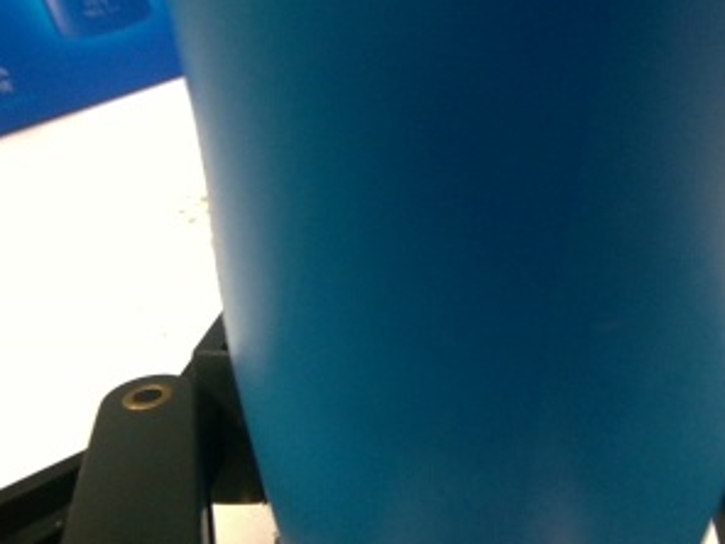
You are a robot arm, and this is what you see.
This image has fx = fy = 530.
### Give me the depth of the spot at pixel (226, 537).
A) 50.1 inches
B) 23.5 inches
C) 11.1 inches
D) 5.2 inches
D

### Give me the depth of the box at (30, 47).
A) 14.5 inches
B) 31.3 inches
A

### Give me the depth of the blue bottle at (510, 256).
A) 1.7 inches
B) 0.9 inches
A

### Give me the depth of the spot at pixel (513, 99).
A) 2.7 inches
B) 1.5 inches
B

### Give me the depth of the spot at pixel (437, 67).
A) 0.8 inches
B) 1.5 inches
B

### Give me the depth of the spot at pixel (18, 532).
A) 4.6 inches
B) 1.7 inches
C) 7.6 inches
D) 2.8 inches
D

